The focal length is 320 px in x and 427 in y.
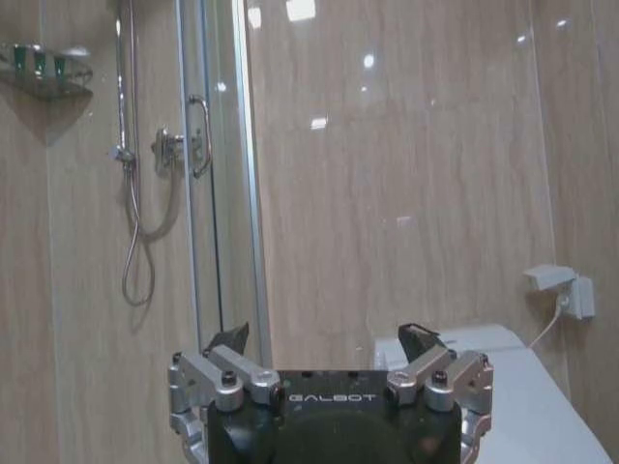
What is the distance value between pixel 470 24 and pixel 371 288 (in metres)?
0.724

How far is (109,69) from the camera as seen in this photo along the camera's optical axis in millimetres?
1079

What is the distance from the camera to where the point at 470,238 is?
39.12 inches

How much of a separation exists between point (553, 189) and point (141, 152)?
134.3 cm

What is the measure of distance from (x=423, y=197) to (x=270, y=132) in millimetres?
530

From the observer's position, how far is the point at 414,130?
39.75 inches

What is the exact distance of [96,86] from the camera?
3.554 feet

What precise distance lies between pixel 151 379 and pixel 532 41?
1.494m

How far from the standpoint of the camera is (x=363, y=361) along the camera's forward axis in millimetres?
1007

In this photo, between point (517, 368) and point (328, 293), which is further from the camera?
point (328, 293)

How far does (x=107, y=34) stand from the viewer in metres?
1.085

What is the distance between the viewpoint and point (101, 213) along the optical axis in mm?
1064

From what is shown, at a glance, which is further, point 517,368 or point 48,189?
point 48,189

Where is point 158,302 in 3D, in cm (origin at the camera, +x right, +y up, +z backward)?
(-51.4, -16.1, -104.0)

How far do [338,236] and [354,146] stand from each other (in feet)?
0.749

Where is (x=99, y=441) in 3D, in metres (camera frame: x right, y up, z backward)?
(-0.707, -0.508, -1.030)

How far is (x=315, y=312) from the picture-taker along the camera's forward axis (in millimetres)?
1023

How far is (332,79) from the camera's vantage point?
103.9 cm

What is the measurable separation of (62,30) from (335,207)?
1081mm

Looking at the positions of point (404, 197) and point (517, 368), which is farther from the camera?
point (404, 197)

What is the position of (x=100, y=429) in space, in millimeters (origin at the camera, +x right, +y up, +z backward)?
(-705, -480, -1032)
